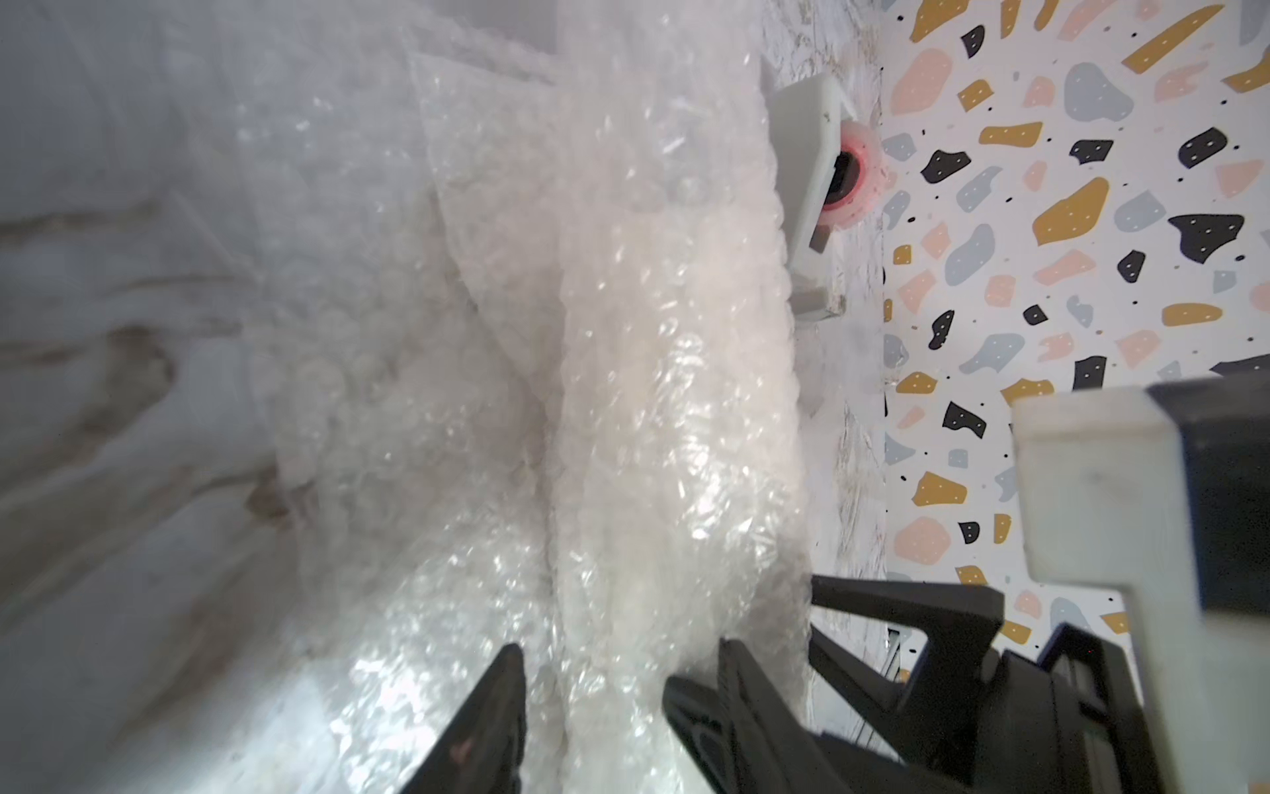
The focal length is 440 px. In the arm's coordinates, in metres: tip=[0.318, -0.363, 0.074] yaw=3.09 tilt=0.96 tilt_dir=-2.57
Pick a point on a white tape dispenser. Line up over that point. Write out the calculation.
White tape dispenser: pixel (811, 192)
Where the gripper would land: (486, 588)
Offset right in the picture ≈ 0.153 m
Offset up in the picture ≈ 0.153 m
Picture right, in the arm's axes = (cos(yaw), sin(yaw)) = (cos(3.09), sin(3.09)) = (-0.999, 0.052)
Picture up, in the arm's axes = (-sin(yaw), cos(yaw)) = (-0.052, -0.999)
Move = offset right × picture right + offset up × picture up = 0.153 × (-0.999, 0.052) + 0.153 × (-0.052, -0.999) = (-0.161, -0.145) m
New position = tip + move = (0.318, -0.363) + (-0.161, -0.145) = (0.157, -0.508) m
Length of the move = √((-0.161)² + (-0.145)²) = 0.217 m
Lined up before moving (within 0.02 m)? 0.217 ≥ 0.02, so no
